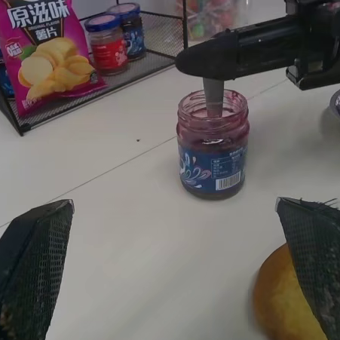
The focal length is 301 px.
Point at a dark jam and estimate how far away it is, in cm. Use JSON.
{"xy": [201, 127], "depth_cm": 21.8}
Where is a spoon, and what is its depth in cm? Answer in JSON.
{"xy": [212, 96], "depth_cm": 22.9}
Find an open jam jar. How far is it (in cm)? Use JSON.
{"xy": [212, 143], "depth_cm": 22.2}
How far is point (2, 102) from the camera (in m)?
0.41
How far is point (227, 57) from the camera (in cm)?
20.9
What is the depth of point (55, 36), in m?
0.39
